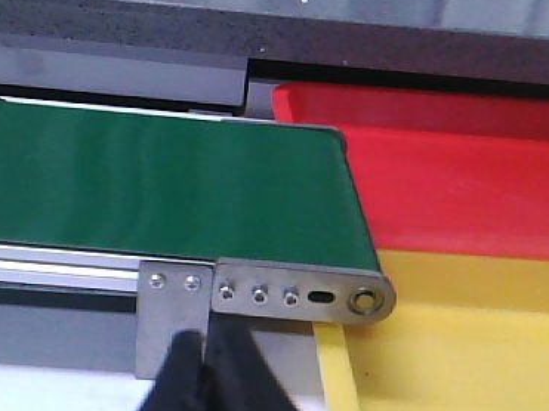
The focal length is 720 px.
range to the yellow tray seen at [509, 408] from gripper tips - 11.0 inches
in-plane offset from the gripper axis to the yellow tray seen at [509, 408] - 5.6 inches right, 5.9 inches down
